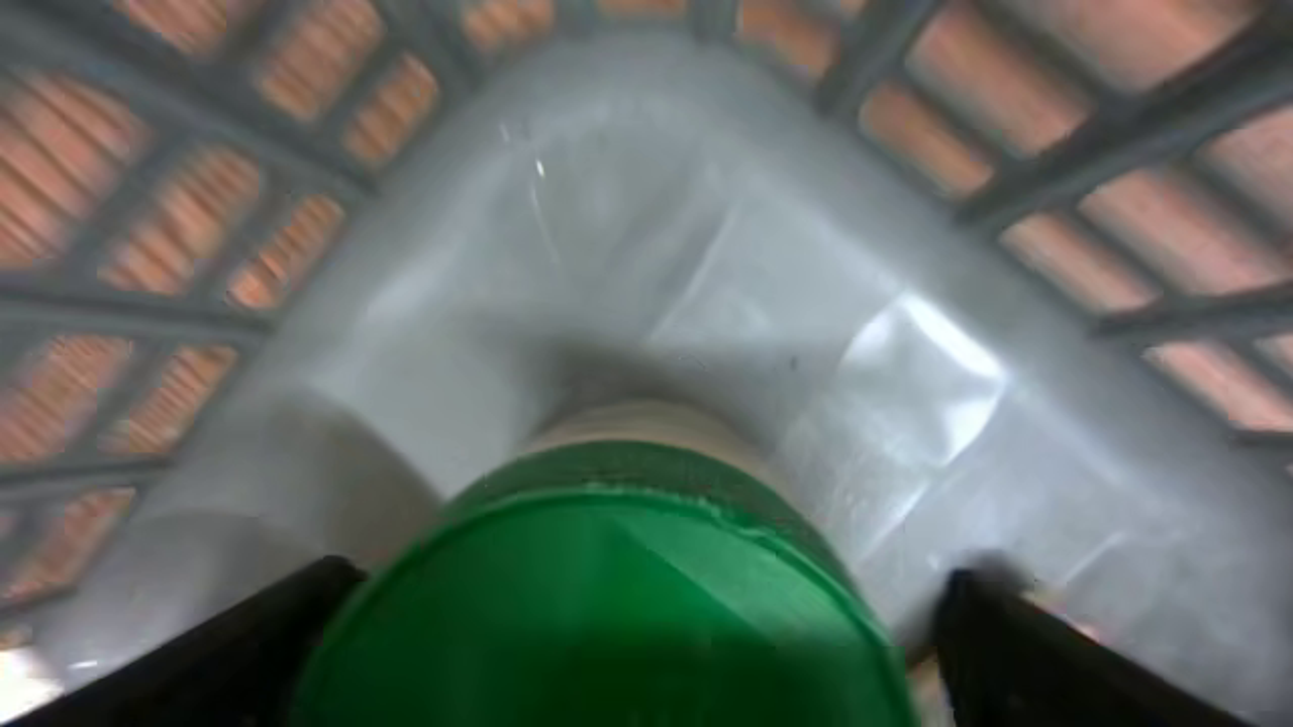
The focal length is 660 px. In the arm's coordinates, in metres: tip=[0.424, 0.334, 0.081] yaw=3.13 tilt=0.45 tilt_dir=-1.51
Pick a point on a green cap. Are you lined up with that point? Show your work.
Green cap: at (607, 594)
Going straight down, the gripper lands at: (642, 597)
Gap right in the image ≈ -0.002 m
Gap up in the image ≈ 0.012 m
Image right, in the arm's axes = (cos(yaw), sin(yaw)) = (cos(3.13), sin(3.13)) = (-1.000, 0.012)
Image up, in the arm's axes = (-sin(yaw), cos(yaw)) = (-0.012, -1.000)
Move = gap right * image right + gap up * image up = -0.002 * (-1.000, 0.012) + 0.012 * (-0.012, -1.000) = (0.002, -0.012) m
New position = tip + move = (0.424, 0.334) + (0.002, -0.012) = (0.426, 0.322) m
Length of the move = sqrt(0.002^2 + (-0.012)^2) = 0.012 m
Lined up (within 0.02 m)? 0.012 < 0.02, so yes
